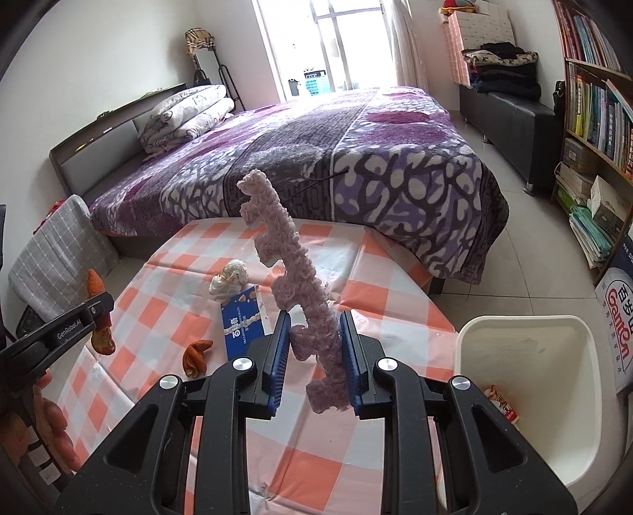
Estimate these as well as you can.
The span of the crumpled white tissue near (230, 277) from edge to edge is 3.7 cm.
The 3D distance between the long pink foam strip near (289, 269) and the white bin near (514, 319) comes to 26.7 cm.
